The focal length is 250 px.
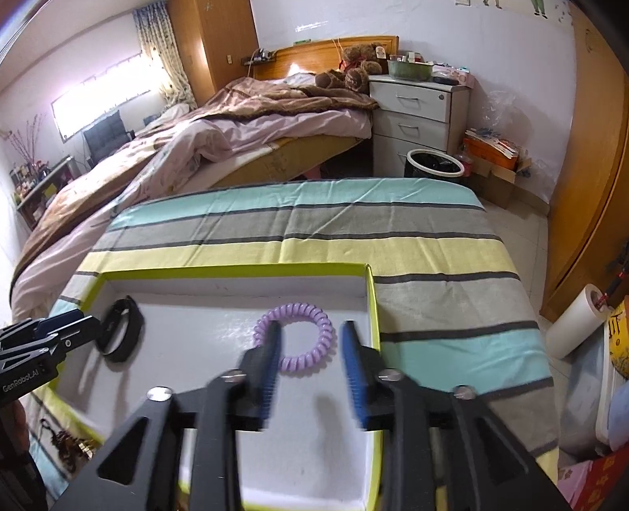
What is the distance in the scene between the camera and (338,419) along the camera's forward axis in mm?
120

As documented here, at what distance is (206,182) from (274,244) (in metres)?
0.588

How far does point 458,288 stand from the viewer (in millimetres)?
173

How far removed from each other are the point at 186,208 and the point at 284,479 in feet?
1.101

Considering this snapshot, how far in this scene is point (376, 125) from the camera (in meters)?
1.062

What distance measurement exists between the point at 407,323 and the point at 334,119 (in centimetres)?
95.1

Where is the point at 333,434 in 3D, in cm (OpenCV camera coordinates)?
(1.1, 10.1, 11.4)

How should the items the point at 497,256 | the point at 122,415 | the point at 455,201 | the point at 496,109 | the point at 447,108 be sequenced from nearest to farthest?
the point at 122,415, the point at 497,256, the point at 455,201, the point at 447,108, the point at 496,109

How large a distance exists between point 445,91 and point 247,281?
1.038 meters

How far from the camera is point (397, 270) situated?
196 mm

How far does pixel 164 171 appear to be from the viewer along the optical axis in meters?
0.576

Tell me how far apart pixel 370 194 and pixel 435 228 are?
0.086m

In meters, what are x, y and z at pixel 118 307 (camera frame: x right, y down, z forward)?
(-0.193, 0.049, 0.184)

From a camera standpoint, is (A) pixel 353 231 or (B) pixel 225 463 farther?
(A) pixel 353 231

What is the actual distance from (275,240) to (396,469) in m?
0.220

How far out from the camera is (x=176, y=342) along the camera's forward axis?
16.7cm

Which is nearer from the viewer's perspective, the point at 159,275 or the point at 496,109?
the point at 159,275

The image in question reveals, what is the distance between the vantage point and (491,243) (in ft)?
0.662

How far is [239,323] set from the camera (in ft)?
0.576

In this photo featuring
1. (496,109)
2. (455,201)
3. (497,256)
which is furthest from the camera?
(496,109)

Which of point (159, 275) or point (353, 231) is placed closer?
point (159, 275)

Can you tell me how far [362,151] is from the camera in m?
1.235

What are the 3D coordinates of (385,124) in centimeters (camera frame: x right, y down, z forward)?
(33.5, -61.9, 102.6)
